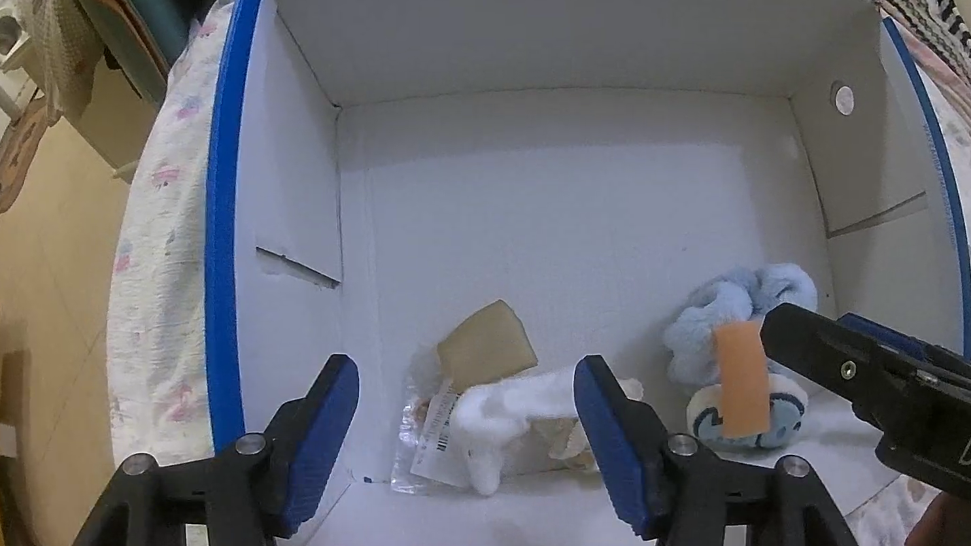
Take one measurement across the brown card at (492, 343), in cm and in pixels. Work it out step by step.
Real span ≈ 4.2 cm
Edges: (440, 365), (524, 330)
Apparent span = √((524 - 440)² + (365 - 330)²) = 91 px
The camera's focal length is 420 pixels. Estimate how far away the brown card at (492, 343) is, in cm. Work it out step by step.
Depth = focal length × real span / apparent span = 420 × 4.2 / 91 = 19.4 cm
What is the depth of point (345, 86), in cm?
21.4
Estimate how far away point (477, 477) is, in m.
0.17
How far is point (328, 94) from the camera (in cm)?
21.9
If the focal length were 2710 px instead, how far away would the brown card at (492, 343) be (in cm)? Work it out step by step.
Depth = focal length × real span / apparent span = 2710 × 4.2 / 91 = 125.1 cm
